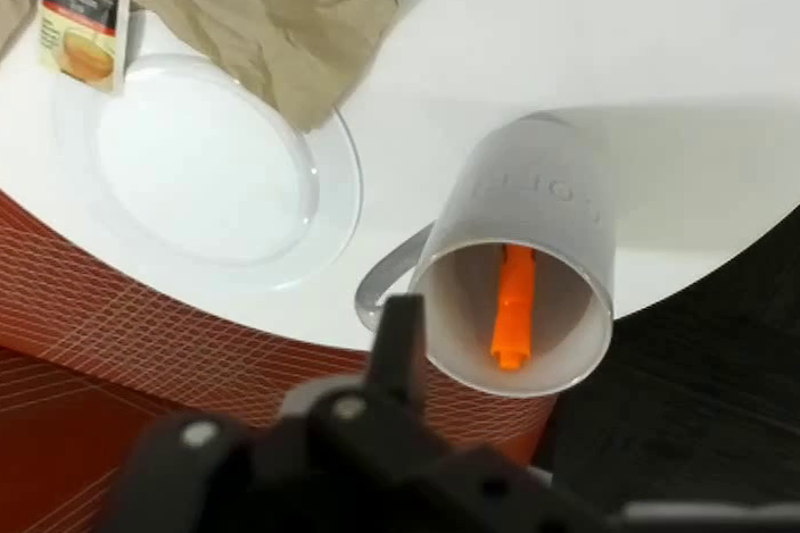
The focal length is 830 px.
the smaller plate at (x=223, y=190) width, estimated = 7 inches
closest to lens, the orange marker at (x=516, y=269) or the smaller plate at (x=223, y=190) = the orange marker
